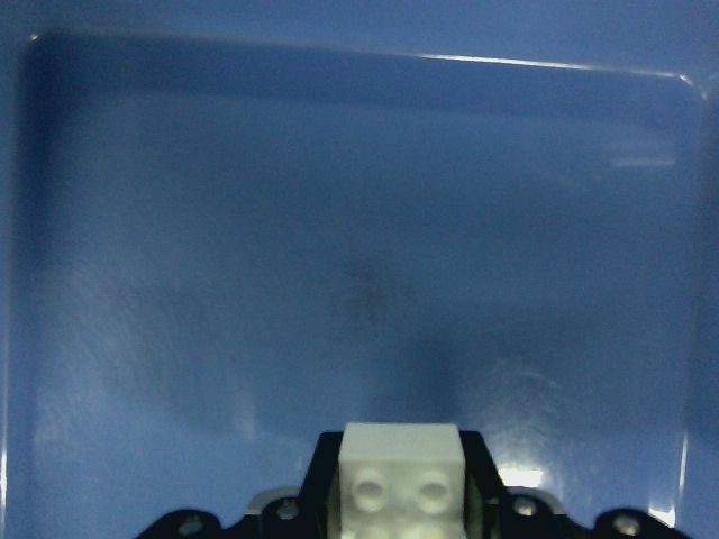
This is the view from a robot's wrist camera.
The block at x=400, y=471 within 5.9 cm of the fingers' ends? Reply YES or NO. YES
